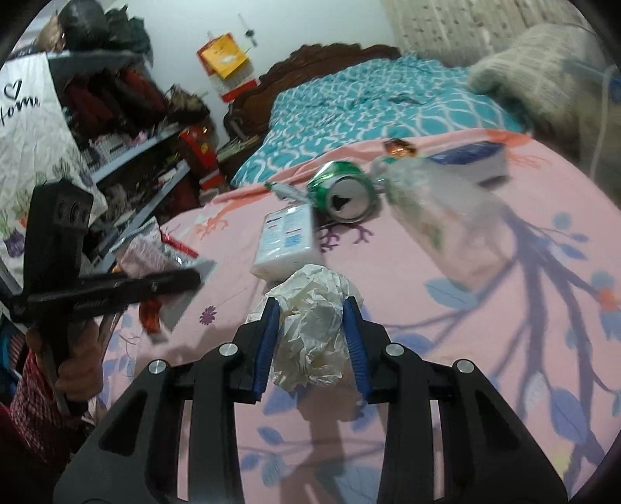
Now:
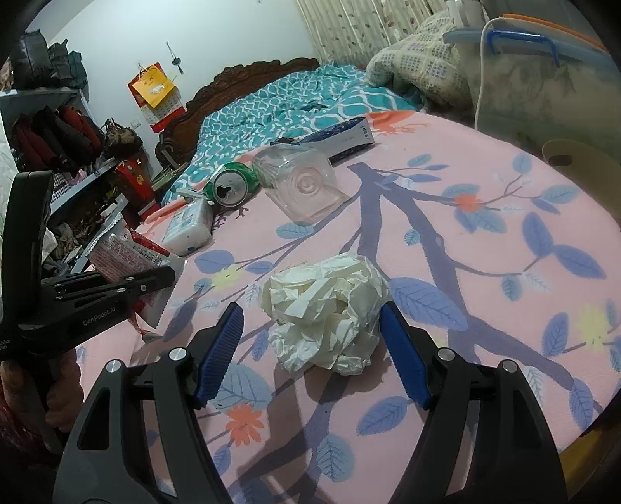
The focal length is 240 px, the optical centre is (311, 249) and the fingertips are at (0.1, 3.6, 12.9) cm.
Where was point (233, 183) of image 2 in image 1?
[353, 194]
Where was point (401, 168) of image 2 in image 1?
[549, 229]
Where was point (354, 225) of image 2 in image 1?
[520, 308]
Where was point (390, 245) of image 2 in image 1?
[555, 346]
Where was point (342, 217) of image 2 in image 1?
[507, 291]
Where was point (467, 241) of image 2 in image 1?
[604, 351]
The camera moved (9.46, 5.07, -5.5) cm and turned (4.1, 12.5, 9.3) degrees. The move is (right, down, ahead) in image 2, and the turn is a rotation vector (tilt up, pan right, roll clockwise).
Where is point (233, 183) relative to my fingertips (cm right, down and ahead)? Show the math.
Match in image 1: (353, 194)
Lens distortion: too large to triangulate
Depth ≈ 32.8 cm
Right of the camera ≈ -11.4 cm
Down from the camera ≈ -9.7 cm
From the fingertips = (right, down, depth) − fingertips = (-11.4, -9.7, 32.8) − (0.1, 3.6, 12.9) = (-11.5, -13.3, 19.9) cm
If I closed now, would that point be between the fingertips? no
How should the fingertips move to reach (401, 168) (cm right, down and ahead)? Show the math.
Match in image 1: (549, 229)
Lens distortion: too large to triangulate
Depth ≈ 25.7 cm
Right of the camera ≈ 10.7 cm
Down from the camera ≈ -9.6 cm
From the fingertips = (right, down, depth) − fingertips = (10.7, -9.6, 25.7) − (0.1, 3.6, 12.9) = (10.6, -13.2, 12.8) cm
If I closed now, would that point be between the fingertips? no
